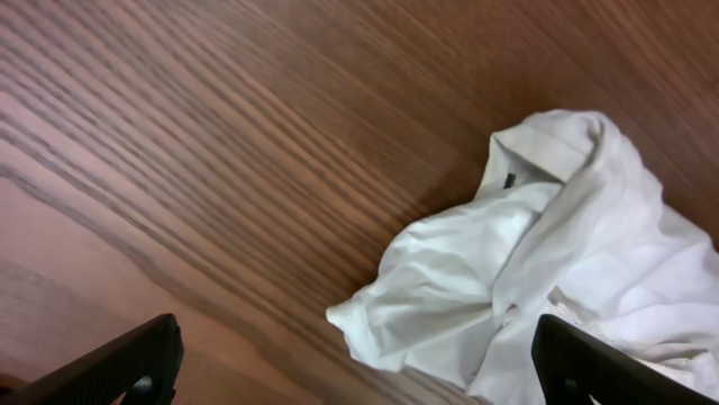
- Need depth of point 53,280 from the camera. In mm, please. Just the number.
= 191
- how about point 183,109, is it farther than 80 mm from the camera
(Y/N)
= Y
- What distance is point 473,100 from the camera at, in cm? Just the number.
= 17.6
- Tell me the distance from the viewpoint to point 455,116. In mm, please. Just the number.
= 178
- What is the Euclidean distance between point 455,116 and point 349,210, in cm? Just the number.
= 7.1
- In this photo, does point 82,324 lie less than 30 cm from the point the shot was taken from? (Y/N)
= Y
